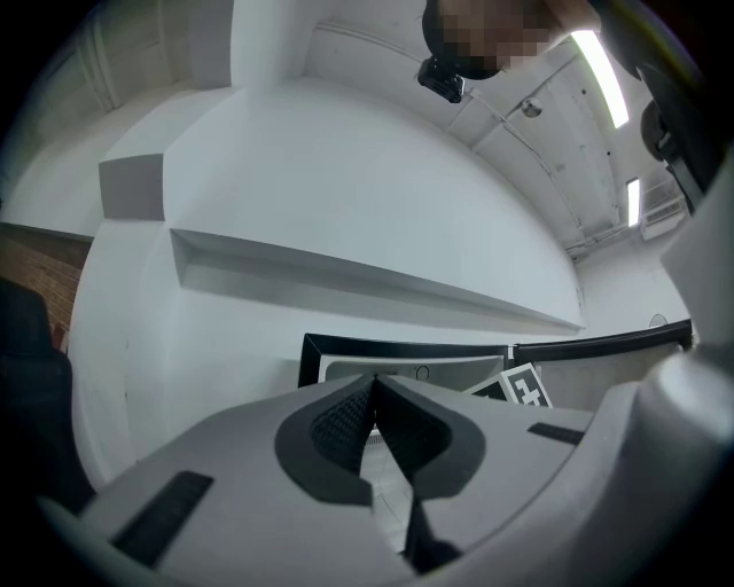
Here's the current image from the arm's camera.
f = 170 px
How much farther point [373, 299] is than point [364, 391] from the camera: 644 millimetres.
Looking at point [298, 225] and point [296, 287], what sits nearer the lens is point [298, 225].
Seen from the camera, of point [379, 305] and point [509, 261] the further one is point [509, 261].
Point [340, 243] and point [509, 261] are 1185 millimetres apart.
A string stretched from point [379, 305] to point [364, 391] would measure 651 millimetres.
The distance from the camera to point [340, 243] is 561 millimetres.
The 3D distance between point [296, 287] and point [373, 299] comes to 317 millimetres.
